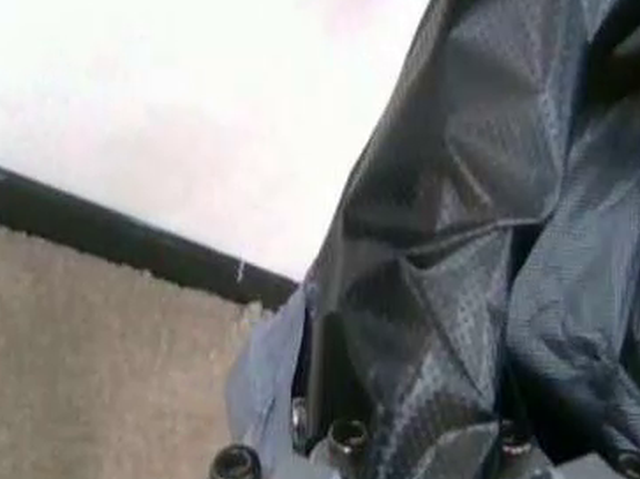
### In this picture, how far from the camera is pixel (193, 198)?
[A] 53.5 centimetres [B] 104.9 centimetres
[A]

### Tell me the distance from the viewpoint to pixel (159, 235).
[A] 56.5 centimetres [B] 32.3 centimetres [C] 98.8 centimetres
[A]

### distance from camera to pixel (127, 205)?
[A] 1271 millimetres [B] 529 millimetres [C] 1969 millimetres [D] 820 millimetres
[B]

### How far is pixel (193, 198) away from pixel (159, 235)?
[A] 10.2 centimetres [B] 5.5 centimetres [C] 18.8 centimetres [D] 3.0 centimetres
[B]

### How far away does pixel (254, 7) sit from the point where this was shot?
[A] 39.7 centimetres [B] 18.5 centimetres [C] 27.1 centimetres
[A]

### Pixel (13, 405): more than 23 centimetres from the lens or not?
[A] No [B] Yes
[B]

